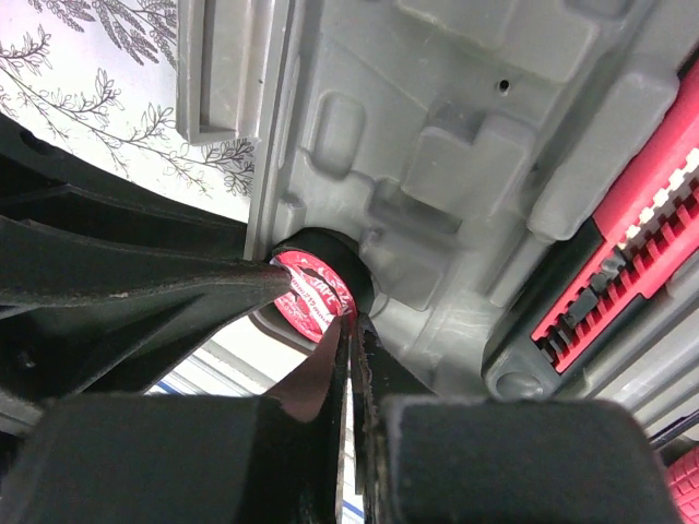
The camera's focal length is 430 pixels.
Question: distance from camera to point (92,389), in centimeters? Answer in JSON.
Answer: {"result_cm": 12.4}

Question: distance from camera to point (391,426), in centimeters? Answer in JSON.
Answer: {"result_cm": 3.4}

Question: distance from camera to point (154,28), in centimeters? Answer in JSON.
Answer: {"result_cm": 12.6}

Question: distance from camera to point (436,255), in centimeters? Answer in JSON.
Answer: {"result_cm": 13.0}

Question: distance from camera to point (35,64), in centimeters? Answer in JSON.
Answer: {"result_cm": 15.1}

